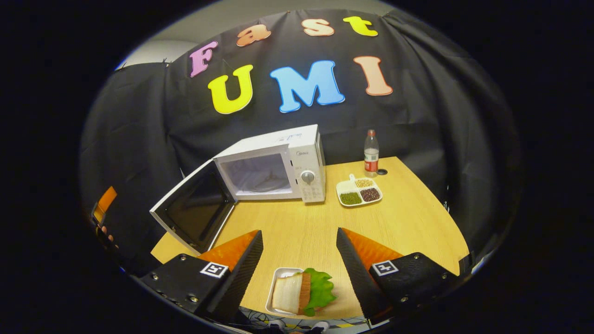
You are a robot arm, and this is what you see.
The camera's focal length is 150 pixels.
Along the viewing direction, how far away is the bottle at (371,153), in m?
approx. 0.547 m
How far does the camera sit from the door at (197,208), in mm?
approx. 374 mm
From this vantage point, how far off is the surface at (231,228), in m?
approx. 0.453 m
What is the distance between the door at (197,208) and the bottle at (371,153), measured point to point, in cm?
approx. 67.3 cm
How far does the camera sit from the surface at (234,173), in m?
approx. 0.595 m
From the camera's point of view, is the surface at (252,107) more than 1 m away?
nope
